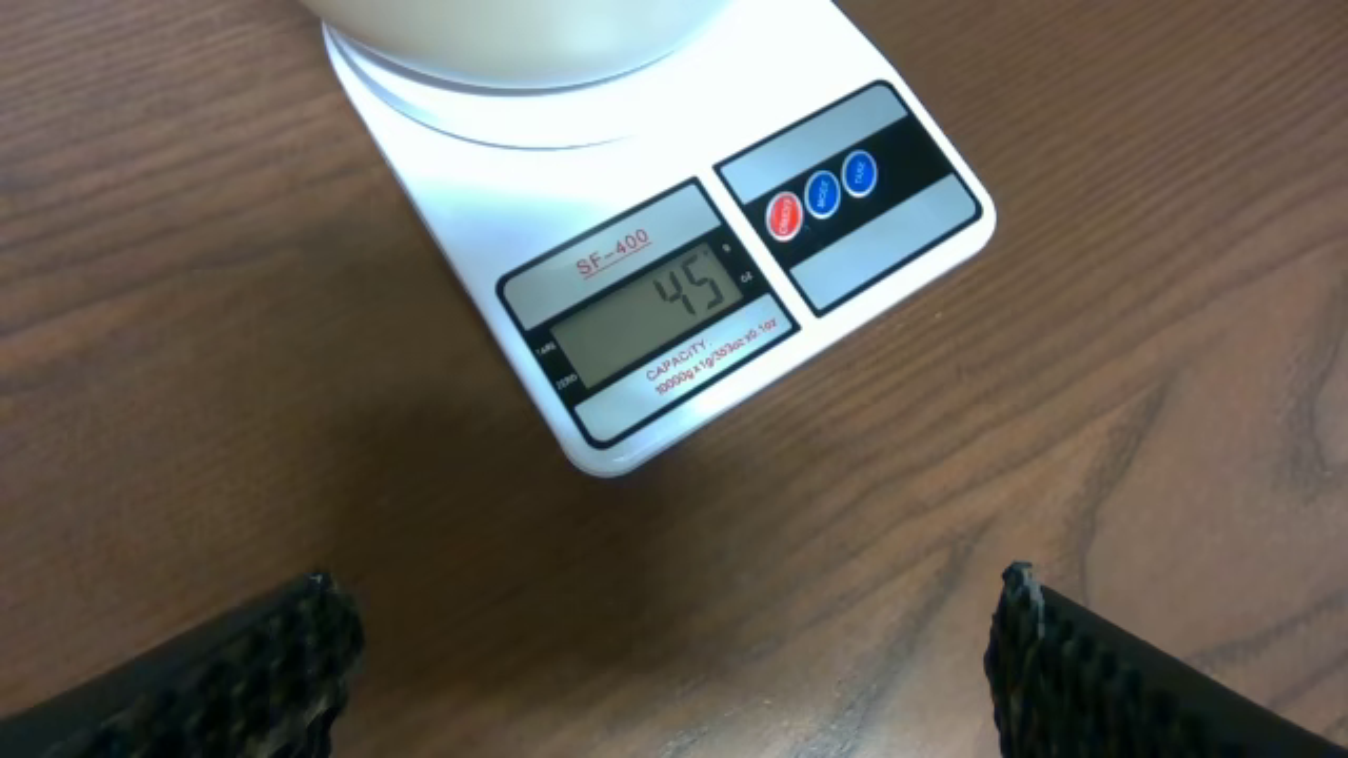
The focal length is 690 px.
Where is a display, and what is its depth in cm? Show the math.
Position in the image: (681, 293)
Opposite edges: (569, 359), (725, 267)
Apparent span = √((725 − 569)² + (359 − 267)²) = 181 px
Physical span ≈ 5.1 cm
Depth = focal length × physical span / apparent span = 690 × 5.1 / 181 = 19.4 cm
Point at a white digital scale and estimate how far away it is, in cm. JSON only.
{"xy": [689, 211], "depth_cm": 19.7}
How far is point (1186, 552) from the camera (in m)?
0.19
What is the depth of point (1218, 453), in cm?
20.2
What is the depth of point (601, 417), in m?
0.18
